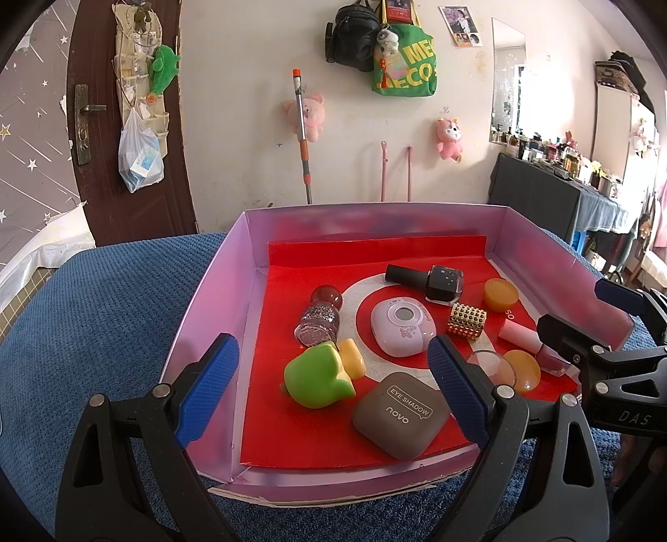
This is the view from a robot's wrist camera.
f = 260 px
(1) Could you check if pixel (x=484, y=398) is closer to the camera than 10 centimetres? (yes/no)
Solution: yes
(2) Depth reading at pixel (x=140, y=430)? (Unit: centimetres) A rough figure will do. Write numbers in words.
Solution: five centimetres
(3) What's the depth to pixel (x=210, y=234)? (Unit: centimetres) A rough figure will do. Write numbers in words.
Solution: thirty-four centimetres
(4) Let me know how far beyond pixel (x=248, y=376) pixel (x=479, y=116) sits along the viewing direction. (Unit: centimetres) A rough figure will do. Write numbers in words.
Solution: ninety-five centimetres
(5) Pixel (x=458, y=336) — depth? (Unit: centimetres) A rough figure will do. Write numbers in words.
Solution: nineteen centimetres
(6) Report the depth value at pixel (x=289, y=219). (Unit: centimetres) A rough figure will do. Write numbers in words.
Solution: twenty-four centimetres
